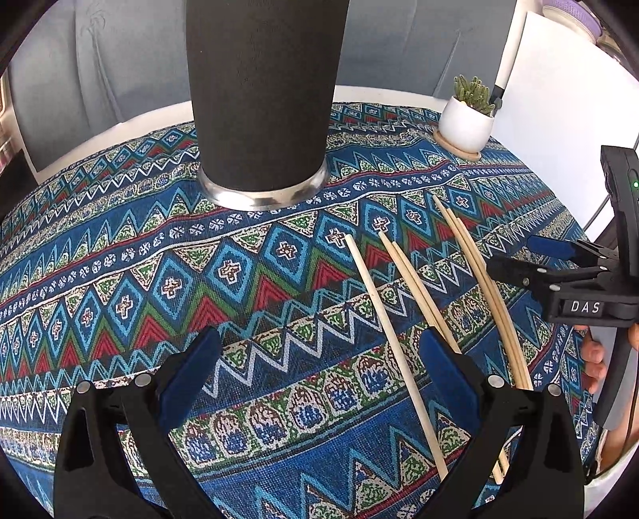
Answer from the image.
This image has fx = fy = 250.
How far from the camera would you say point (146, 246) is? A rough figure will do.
~14cm
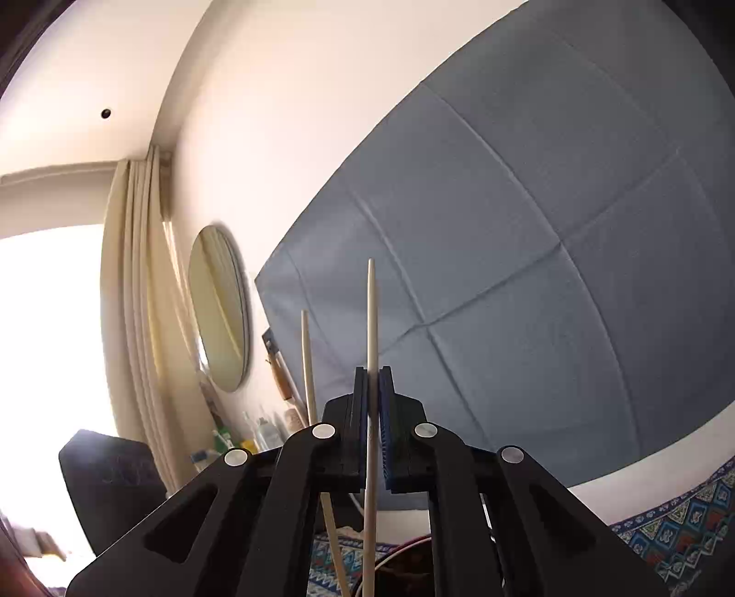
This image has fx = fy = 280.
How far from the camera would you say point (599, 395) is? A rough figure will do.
~23cm
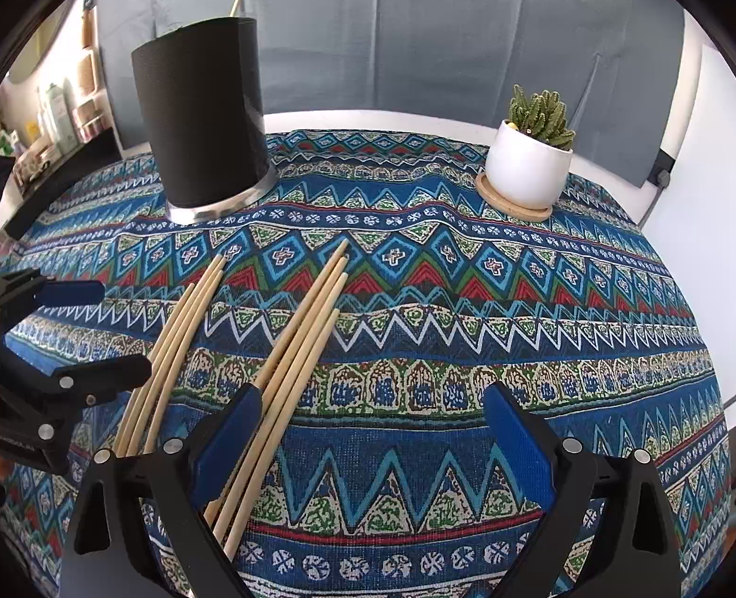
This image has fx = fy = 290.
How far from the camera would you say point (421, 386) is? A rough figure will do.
~13cm
